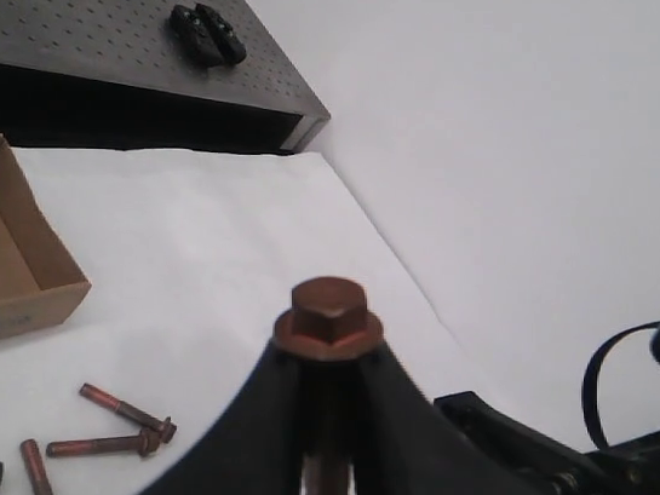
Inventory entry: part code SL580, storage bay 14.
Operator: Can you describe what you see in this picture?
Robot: A reddish-brown hex-head bolt is held upright in front of my camera by dark gripper fingers, above a white surface with more bolts, part of a cardboard box and a perforated metal platform.
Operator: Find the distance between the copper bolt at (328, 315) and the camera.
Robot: It's about 4.0 inches away.
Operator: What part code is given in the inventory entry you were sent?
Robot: SL580
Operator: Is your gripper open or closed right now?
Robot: Closed on something
